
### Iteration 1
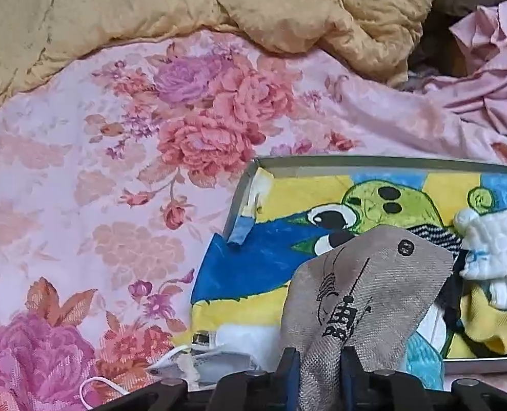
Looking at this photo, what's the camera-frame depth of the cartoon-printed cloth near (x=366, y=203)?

395 mm

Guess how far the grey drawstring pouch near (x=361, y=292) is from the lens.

155 mm

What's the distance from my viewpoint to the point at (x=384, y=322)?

154 mm

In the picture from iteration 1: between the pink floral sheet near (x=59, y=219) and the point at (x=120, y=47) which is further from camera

the point at (x=120, y=47)


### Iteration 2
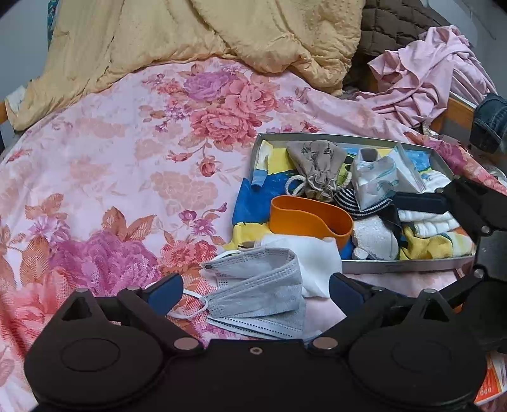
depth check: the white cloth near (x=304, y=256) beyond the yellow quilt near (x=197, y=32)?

no

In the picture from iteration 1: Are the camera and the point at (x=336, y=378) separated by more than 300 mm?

no

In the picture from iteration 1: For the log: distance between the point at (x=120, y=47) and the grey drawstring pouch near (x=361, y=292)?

646 mm

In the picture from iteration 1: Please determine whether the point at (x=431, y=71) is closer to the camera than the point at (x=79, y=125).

no

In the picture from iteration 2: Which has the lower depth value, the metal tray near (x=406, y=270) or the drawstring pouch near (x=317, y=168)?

the metal tray

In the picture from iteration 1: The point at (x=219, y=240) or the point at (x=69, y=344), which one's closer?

the point at (x=69, y=344)

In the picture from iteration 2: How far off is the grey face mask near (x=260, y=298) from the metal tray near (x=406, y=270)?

171 mm

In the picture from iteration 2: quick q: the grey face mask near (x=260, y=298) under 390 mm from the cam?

yes

